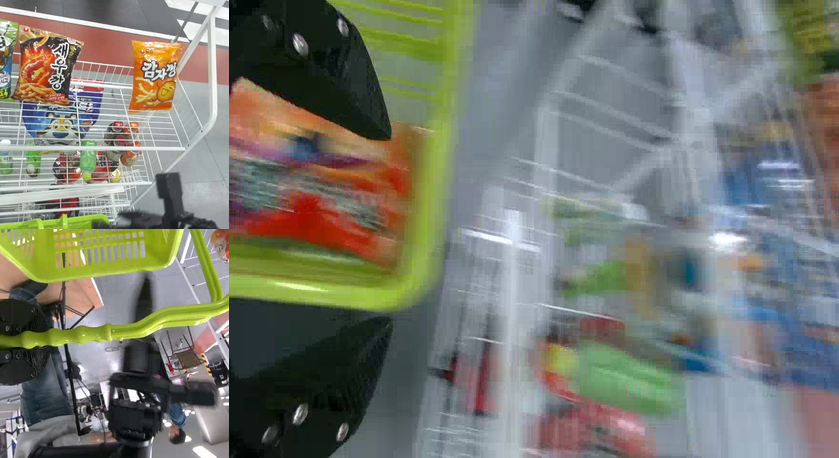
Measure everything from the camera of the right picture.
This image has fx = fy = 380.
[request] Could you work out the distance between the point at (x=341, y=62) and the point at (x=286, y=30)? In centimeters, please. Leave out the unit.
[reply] 2
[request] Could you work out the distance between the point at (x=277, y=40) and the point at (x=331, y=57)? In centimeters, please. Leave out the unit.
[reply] 2
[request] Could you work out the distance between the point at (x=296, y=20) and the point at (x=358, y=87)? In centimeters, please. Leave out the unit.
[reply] 3
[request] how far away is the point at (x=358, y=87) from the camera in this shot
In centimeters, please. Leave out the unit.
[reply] 12
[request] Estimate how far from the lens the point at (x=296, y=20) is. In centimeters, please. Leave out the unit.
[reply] 9
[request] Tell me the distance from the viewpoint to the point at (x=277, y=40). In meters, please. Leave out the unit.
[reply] 0.09
